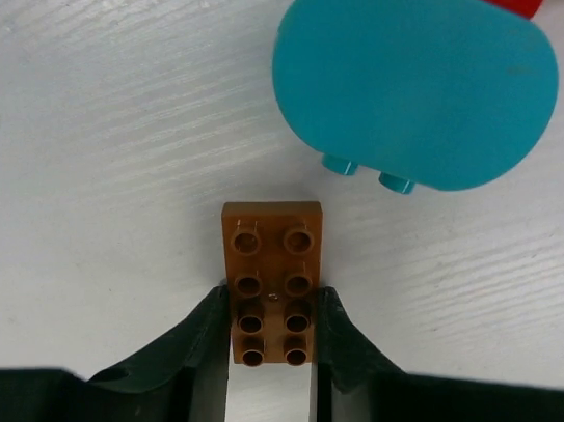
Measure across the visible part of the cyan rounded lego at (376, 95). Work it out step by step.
Real size ≈ 6.0 cm
Endpoints: (275, 95), (557, 95)
Apparent size = 557 - 275 = 282 px
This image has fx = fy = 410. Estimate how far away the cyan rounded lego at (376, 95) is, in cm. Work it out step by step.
Distance = focal length * real size / apparent size = 410 * 6.0 / 282 = 8.7 cm
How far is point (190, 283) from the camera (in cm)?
14.7
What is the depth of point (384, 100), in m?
0.085
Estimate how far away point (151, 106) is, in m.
0.116
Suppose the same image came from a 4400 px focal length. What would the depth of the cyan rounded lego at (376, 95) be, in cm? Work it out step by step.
Distance = focal length * real size / apparent size = 4400 * 6.0 / 282 = 93.6 cm
